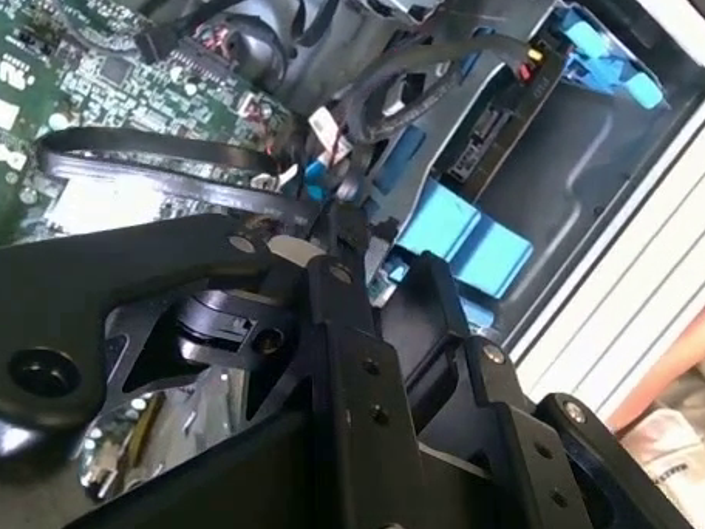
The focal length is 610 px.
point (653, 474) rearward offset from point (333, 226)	518 mm
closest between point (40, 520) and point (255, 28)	point (40, 520)
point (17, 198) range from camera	311 mm
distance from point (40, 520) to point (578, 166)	253 mm
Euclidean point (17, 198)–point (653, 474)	666 mm
